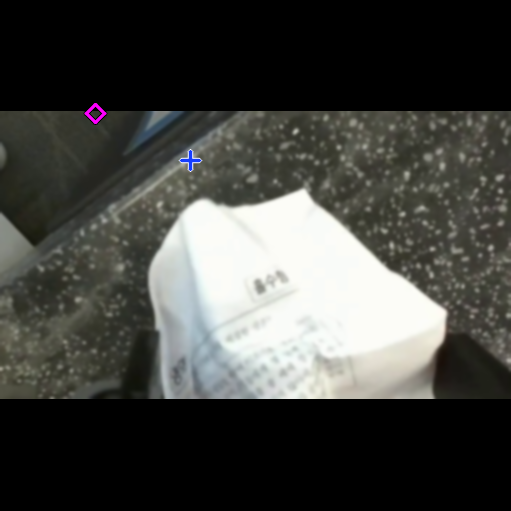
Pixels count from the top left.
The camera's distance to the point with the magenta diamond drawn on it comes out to 97.2 cm.
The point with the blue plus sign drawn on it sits 17.2 cm from the camera.
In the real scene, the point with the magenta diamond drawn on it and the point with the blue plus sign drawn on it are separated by 87.9 cm, point to point.
